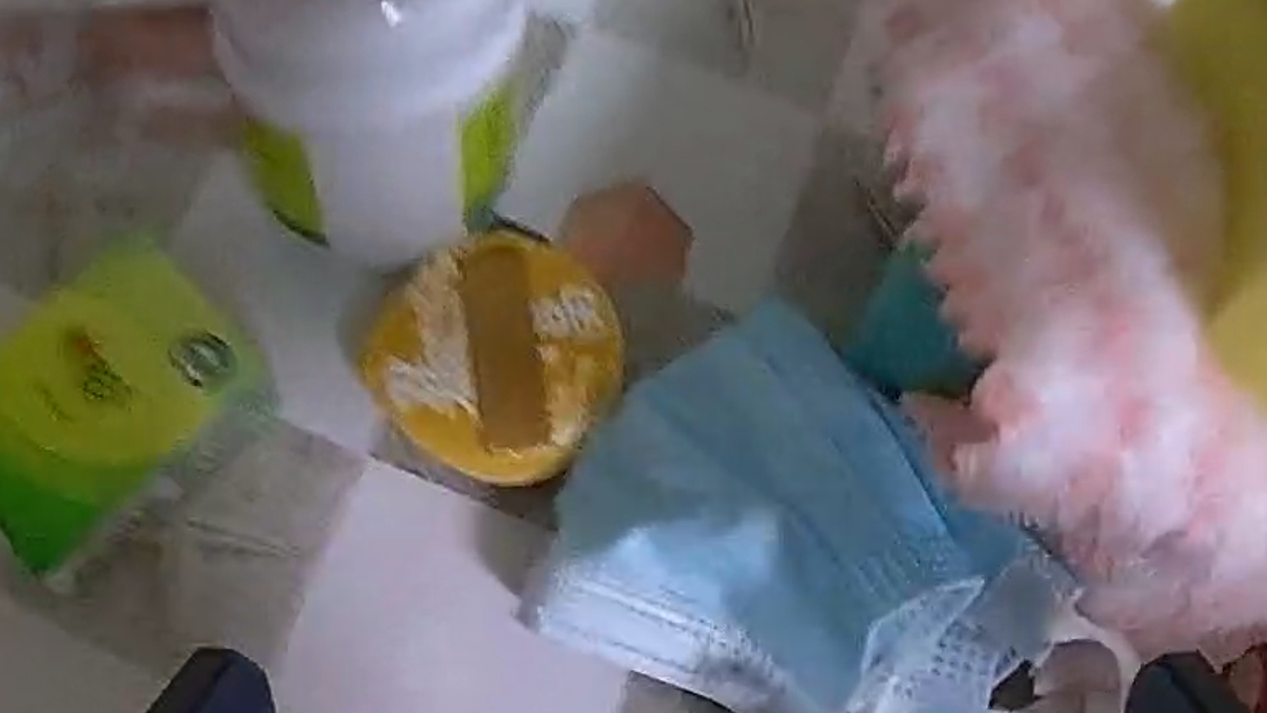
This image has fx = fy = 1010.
1. In comparison with the yellow round packet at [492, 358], is the blue face mask positioned left or right in the photo? Return JSON.
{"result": "right"}
2. Is the yellow round packet wider than a width of 4 inches? Return JSON.
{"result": false}
3. Which side of the image would the blue face mask move toward on its way to the fluffy pink cloth at [1047, 143], the left or the right? Return JSON.
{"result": "right"}
4. Taking the blue face mask as the starting point, is the yellow round packet up or down in the frame? Return JSON.
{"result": "up"}
